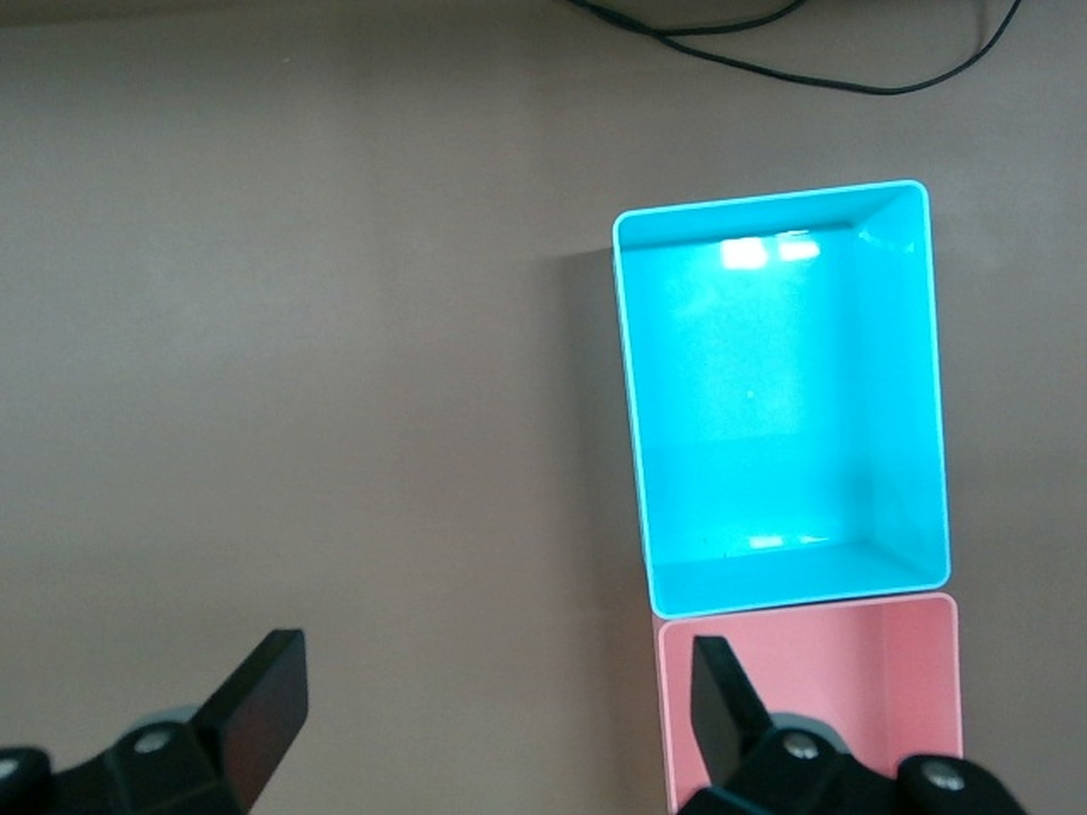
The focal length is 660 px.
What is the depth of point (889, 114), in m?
0.589
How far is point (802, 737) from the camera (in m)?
0.105
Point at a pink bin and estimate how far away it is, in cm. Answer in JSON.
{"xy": [867, 666], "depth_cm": 63.0}
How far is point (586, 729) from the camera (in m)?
0.638
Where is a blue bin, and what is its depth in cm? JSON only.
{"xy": [778, 313], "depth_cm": 60.6}
